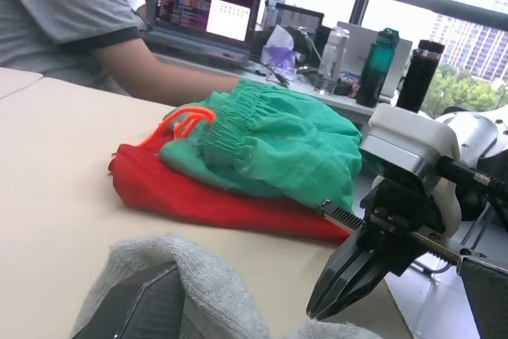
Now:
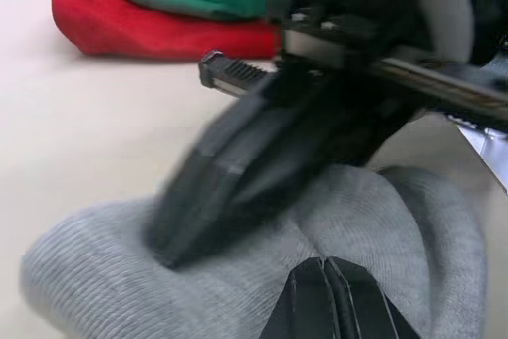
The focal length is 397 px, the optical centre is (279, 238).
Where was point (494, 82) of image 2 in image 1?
moved
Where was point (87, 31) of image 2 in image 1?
[133, 188]
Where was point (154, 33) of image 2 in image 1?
[184, 199]
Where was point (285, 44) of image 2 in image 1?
moved
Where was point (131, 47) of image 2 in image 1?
[165, 206]
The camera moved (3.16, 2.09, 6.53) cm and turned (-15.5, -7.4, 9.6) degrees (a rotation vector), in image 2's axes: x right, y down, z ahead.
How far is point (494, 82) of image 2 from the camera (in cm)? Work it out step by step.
In image 1: it moved, so can't triangulate
Estimated depth ≈ 10.2 cm
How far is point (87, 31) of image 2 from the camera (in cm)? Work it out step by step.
In image 1: (133, 188)
Lens distortion: small
Corrected for the turn = (133, 188) rotated by (15.5, 7.4, -9.6) degrees = (166, 99)
Parallax in x = 166 − 87 = 79 px
Pixels from centre = 166 − 279 = -113 px
Depth = (focal length × move right − pixels from centre × move ahead) ÷ parallax = (397 × 3.16 − (-113) × 6.53) ÷ 79 = (1254.52 − (-737.89)) ÷ 79 = 1992.41 ÷ 79 = 25.2 cm
